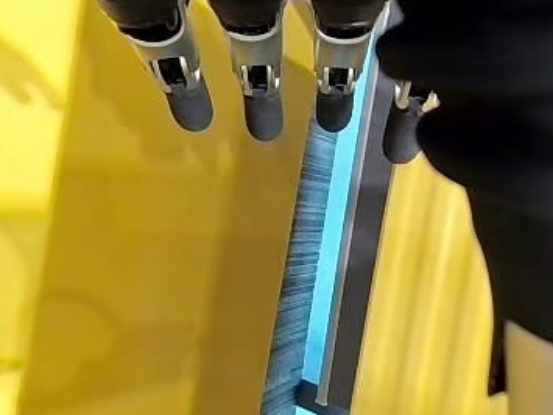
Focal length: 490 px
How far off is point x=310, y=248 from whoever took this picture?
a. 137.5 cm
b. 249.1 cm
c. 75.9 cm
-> c. 75.9 cm
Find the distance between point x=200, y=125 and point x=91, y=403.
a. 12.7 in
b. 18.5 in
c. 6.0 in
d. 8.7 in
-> a. 12.7 in
